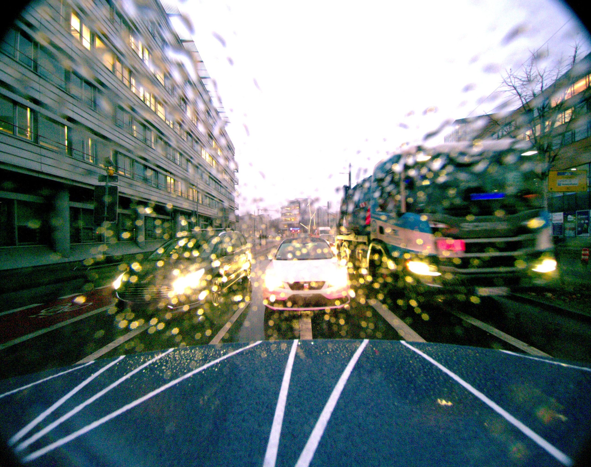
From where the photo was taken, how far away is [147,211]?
18879 mm

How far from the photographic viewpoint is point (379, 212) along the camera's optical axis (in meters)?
3.95

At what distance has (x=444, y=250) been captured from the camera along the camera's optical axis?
3.47 metres

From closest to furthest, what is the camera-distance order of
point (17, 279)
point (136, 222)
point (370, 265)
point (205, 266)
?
point (205, 266), point (370, 265), point (17, 279), point (136, 222)

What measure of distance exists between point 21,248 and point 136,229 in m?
7.18

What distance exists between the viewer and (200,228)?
1138 inches

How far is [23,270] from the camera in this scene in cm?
915

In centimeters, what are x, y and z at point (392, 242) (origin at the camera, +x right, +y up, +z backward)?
(189, -13, -409)

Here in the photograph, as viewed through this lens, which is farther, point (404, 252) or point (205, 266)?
point (205, 266)

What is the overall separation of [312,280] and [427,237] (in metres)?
2.13

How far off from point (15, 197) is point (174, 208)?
11.7 metres

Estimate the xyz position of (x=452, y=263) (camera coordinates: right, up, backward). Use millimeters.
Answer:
(2616, -460, -3483)

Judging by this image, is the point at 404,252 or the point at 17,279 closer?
the point at 404,252

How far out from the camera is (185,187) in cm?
2388

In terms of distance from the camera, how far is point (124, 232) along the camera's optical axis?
1643cm

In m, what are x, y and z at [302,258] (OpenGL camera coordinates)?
(0.21, -0.75, -6.89)

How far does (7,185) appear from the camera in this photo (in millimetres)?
9375

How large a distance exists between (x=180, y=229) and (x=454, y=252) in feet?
82.5

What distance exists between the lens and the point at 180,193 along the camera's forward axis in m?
25.9

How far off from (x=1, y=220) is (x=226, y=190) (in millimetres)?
32692

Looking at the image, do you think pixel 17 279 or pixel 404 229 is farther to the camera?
pixel 17 279

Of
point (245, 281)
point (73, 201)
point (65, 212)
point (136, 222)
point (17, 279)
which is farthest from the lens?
point (136, 222)

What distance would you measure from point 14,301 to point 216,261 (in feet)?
36.7
